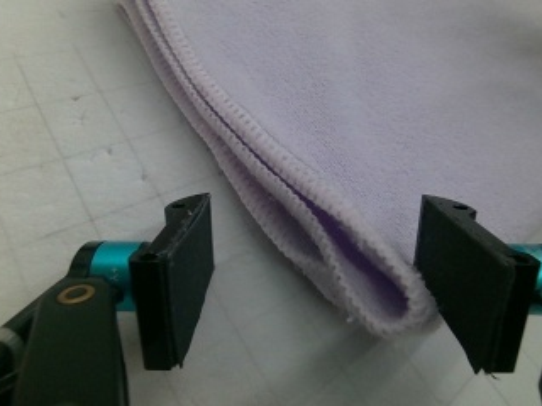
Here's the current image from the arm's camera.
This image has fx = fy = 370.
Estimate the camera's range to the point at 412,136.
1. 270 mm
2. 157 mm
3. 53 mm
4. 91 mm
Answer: 2.
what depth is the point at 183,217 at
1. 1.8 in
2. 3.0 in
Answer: 2.
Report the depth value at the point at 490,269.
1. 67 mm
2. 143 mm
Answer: 1.
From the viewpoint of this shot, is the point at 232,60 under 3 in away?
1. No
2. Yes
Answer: 1.
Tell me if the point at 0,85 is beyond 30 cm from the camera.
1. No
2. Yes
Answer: 1.
